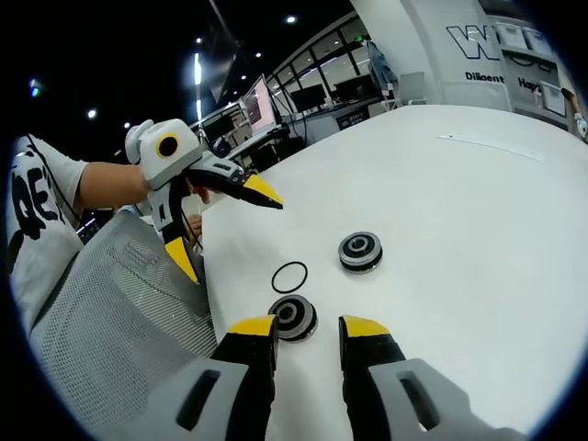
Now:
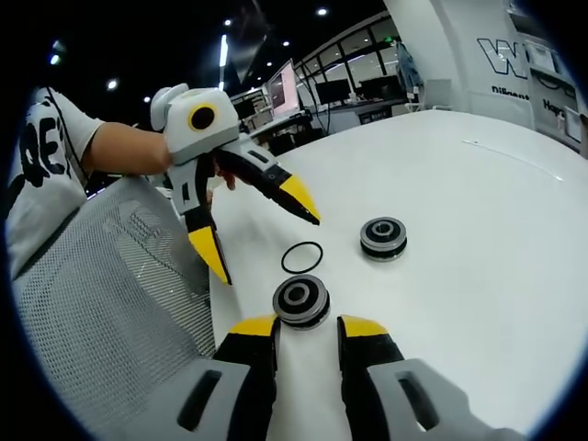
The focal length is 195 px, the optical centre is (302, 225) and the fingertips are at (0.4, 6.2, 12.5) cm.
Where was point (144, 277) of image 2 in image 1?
[144, 304]
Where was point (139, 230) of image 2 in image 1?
[137, 261]
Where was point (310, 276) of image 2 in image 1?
[297, 295]
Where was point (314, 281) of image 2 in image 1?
[301, 300]
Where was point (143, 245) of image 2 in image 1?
[141, 277]
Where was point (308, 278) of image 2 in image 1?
[295, 298]
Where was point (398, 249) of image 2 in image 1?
[375, 260]
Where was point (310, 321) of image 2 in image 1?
[299, 335]
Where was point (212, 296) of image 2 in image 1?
[213, 316]
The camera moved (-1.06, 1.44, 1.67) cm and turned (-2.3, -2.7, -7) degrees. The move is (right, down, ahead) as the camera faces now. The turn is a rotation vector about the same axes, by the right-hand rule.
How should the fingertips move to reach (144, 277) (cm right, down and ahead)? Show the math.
In image 1: (144, 304)
Lens distortion: too large to triangulate
Depth ≈ 15.8 cm
Right of the camera ≈ -17.5 cm
Down from the camera ≈ 5.7 cm
From the fingertips = (right, down, depth) - fingertips = (-17.5, 5.7, 15.8) - (0.4, 6.2, 12.5) = (-17.9, -0.5, 3.3) cm
Between the fingers? no
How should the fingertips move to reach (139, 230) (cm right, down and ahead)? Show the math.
In image 1: (137, 261)
Lens distortion: too large to triangulate
Depth ≈ 19.1 cm
Right of the camera ≈ -21.6 cm
Down from the camera ≈ 0.6 cm
From the fingertips = (right, down, depth) - fingertips = (-21.6, 0.6, 19.1) - (0.4, 6.2, 12.5) = (-22.0, -5.6, 6.6) cm
Between the fingers? no
